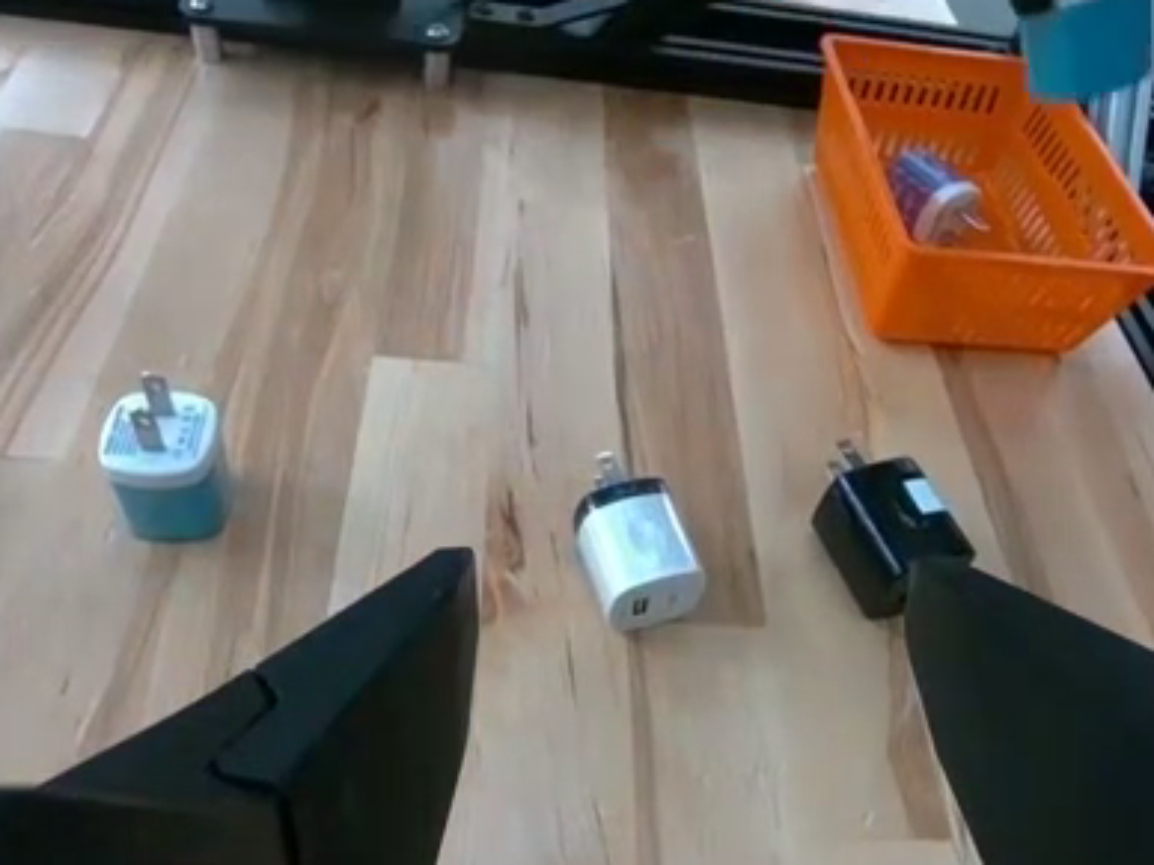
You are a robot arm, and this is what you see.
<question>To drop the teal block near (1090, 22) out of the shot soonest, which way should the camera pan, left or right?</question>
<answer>left</answer>
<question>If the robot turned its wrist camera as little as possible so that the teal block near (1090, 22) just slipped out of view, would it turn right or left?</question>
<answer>left</answer>
